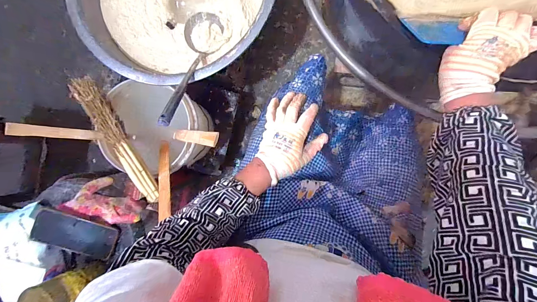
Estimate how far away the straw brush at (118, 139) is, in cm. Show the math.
Opposite edges: (77, 77), (154, 202)
Actual size across the view: about 35.3 cm
Apparent size = sqrt((154 - 77)^2 + (202 - 77)^2) = 147 px
Focal length: about 250 px
Distance = focal length * actual size / apparent size = 250 * 35.3 / 147 = 60.0 cm
